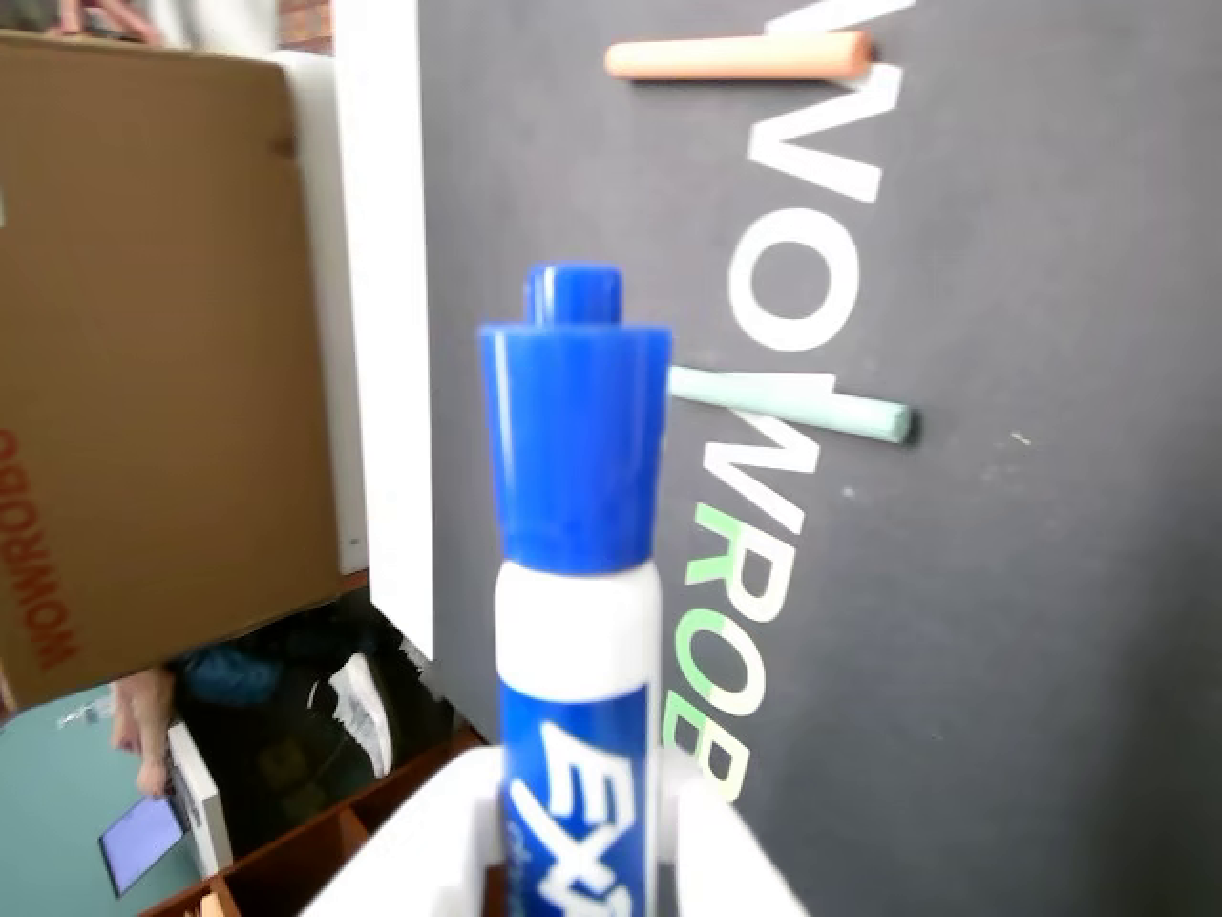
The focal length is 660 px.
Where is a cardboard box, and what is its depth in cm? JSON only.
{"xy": [153, 344], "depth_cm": 40.6}
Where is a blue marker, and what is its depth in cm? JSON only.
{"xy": [575, 543], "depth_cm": 8.6}
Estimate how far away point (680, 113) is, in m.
0.20
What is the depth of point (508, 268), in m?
0.27
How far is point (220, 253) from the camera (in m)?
0.41
